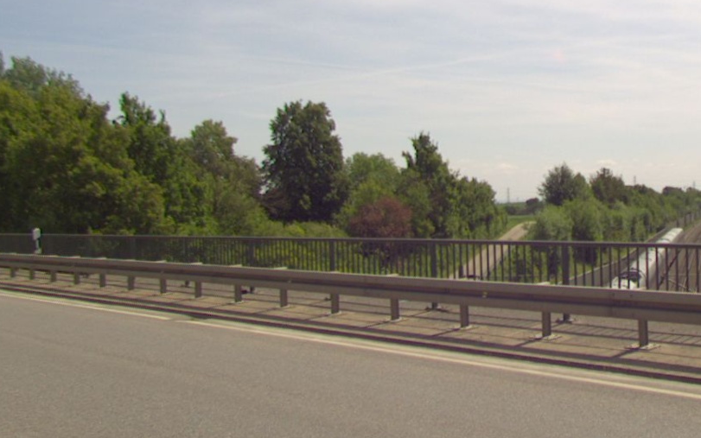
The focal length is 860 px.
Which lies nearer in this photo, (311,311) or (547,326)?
(547,326)

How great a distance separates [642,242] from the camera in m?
9.61

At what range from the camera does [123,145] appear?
33.3 m

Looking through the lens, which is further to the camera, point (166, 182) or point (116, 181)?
point (166, 182)

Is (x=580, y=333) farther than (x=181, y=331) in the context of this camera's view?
No

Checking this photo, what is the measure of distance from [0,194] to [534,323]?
91.5ft

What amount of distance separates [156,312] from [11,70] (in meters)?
38.6

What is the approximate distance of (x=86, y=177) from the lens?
31919mm

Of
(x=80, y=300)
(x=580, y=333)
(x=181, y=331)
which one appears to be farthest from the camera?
(x=80, y=300)

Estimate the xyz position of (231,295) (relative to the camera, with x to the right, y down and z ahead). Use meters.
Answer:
(-2.07, 1.35, 16.28)

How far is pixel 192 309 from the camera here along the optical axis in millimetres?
14694

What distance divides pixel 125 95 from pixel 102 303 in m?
21.0

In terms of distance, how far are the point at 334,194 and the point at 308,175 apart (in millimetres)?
2870

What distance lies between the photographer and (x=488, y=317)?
11.4m

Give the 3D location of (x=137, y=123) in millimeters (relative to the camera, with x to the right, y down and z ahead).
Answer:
(-8301, -3723, 36671)

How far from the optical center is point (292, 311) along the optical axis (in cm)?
1349

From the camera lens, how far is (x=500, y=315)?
1152 centimetres

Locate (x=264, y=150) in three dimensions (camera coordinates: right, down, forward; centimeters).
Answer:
(-727, -587, 7857)

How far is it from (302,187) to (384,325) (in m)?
62.9

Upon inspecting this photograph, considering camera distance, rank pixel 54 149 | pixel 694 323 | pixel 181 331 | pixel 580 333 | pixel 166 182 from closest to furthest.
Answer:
1. pixel 694 323
2. pixel 580 333
3. pixel 181 331
4. pixel 54 149
5. pixel 166 182

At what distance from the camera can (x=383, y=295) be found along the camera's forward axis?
1136 cm

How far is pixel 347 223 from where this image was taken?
6707 centimetres

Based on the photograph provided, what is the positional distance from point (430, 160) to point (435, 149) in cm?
136
